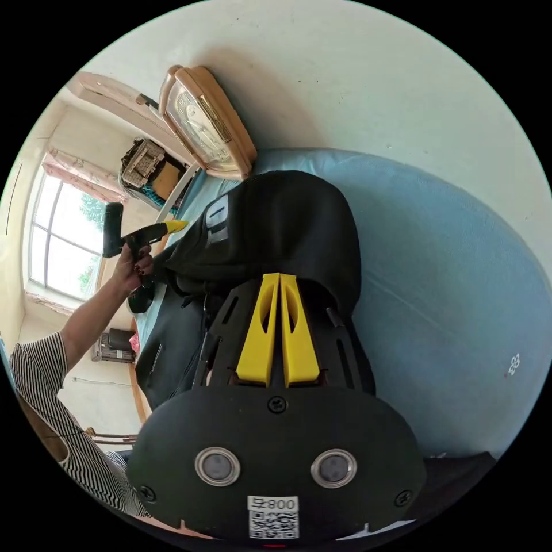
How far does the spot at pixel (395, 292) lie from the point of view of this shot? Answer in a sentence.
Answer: The spot at pixel (395, 292) appears at a camera distance of 20.2 centimeters.
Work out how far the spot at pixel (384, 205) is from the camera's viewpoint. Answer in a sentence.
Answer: The photo places the spot at pixel (384, 205) at a depth of 23.5 centimeters.
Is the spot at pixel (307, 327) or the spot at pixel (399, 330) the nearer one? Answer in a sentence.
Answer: Depth-wise, of the spot at pixel (307, 327) and the spot at pixel (399, 330), the nearer is the spot at pixel (307, 327).
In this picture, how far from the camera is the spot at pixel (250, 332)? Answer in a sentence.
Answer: The distance from the camera to the spot at pixel (250, 332) is 7.5 centimeters.
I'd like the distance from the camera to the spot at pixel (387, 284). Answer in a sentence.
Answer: From where the picture was taken, the spot at pixel (387, 284) is about 21.2 centimeters away.
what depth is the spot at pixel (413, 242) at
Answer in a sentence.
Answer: The spot at pixel (413, 242) has a depth from the camera of 19.8 centimeters.
